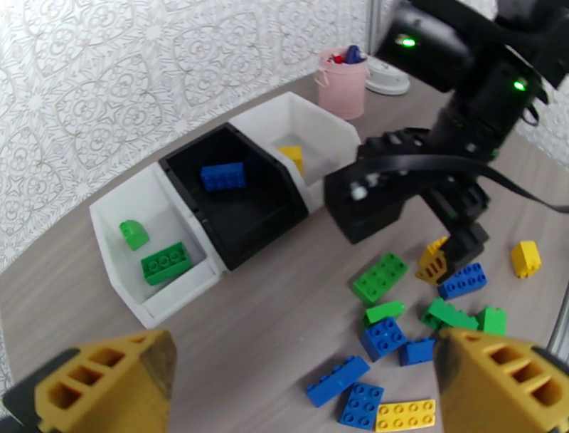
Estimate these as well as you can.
Prompt: Which half of the picture would contain the flat green brick at (166, 262), right or left, after a flip that keeps the left and right edges where they are?
Response: left

Prompt: Should a rope on the flat green brick at (166, 262) be pulled leftwards to centre it in the frame?
Response: no

